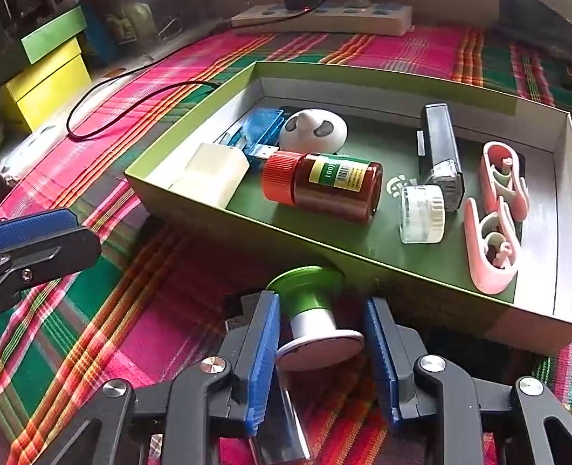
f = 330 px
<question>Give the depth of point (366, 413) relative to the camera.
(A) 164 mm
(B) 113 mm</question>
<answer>(B)</answer>
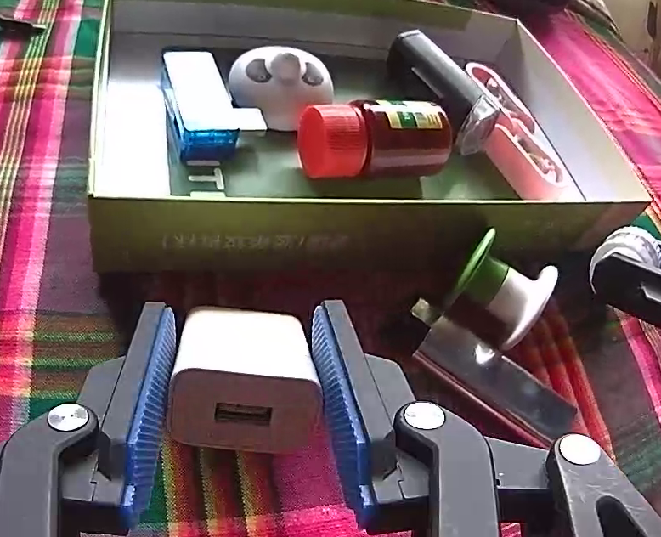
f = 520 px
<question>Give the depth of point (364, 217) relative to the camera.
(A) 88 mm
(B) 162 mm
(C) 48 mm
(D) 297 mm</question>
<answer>(B)</answer>
